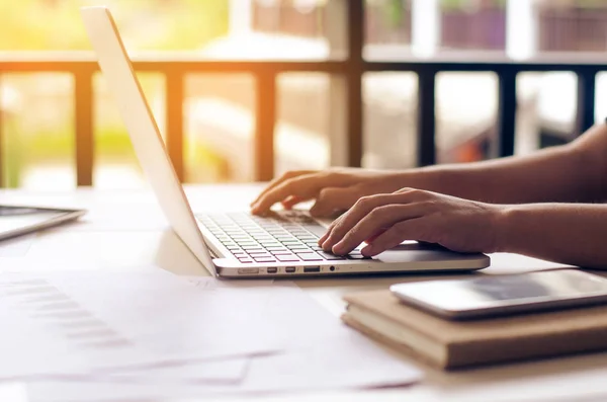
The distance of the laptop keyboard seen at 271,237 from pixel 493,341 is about 0.322 m.
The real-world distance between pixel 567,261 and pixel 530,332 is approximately 0.223 m.
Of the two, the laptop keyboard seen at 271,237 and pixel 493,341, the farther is the laptop keyboard seen at 271,237.
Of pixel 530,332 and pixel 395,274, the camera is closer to pixel 530,332.
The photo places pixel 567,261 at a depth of 0.928 m.
